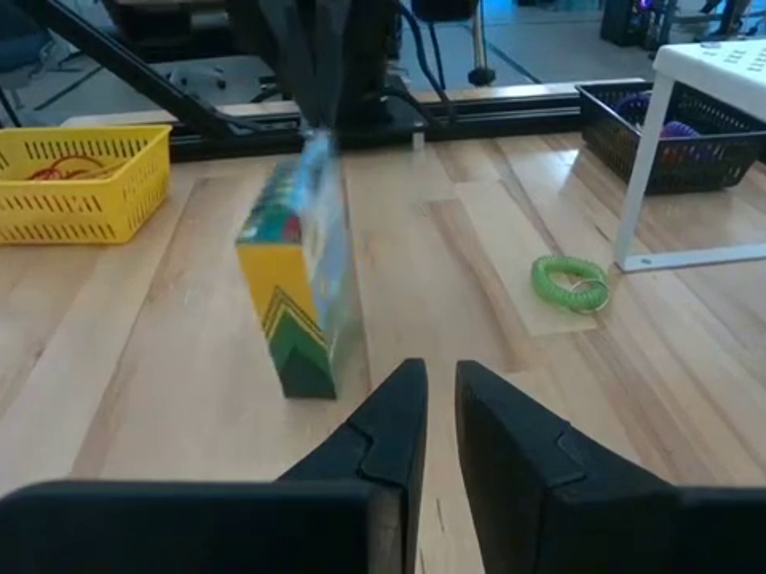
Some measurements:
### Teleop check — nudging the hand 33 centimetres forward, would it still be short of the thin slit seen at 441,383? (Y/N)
N.

